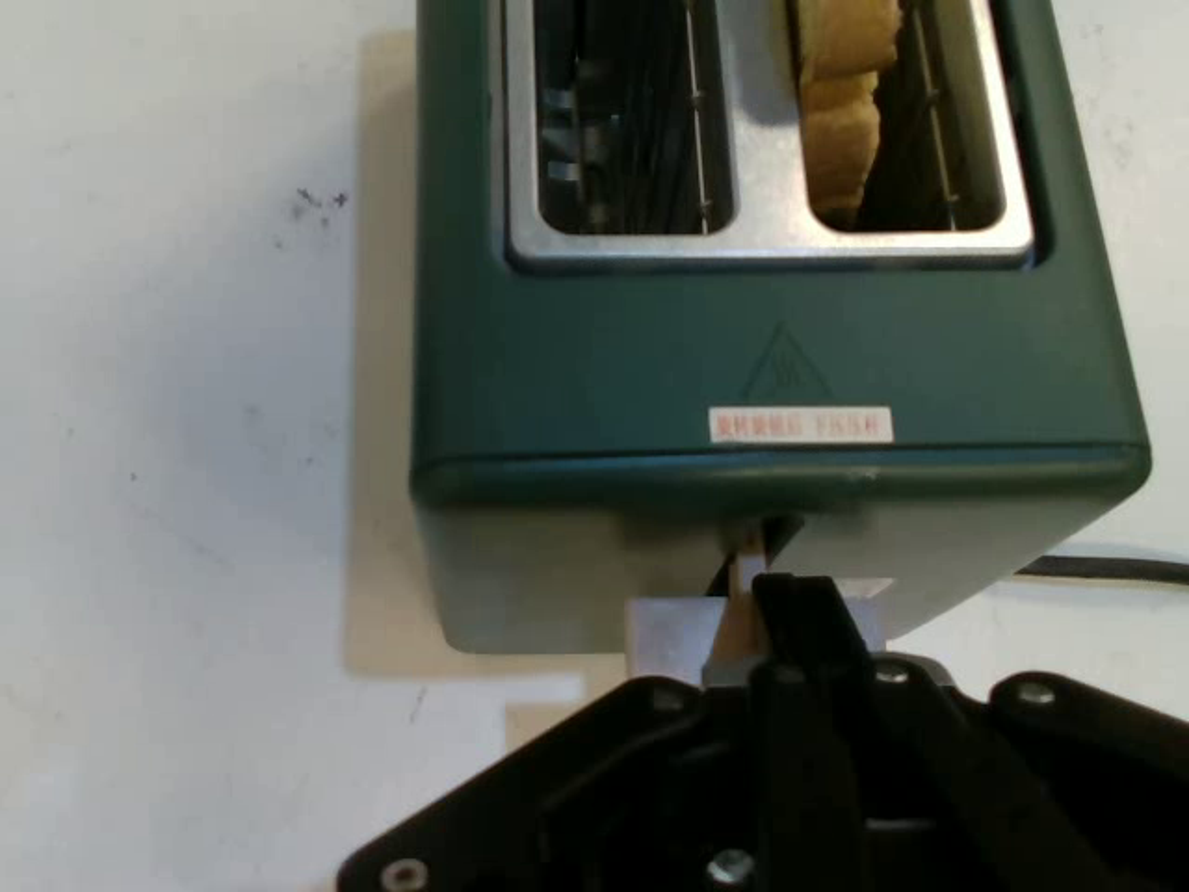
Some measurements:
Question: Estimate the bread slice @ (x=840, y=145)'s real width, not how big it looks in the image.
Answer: 0.013 metres

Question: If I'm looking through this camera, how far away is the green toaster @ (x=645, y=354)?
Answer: 0.188 metres

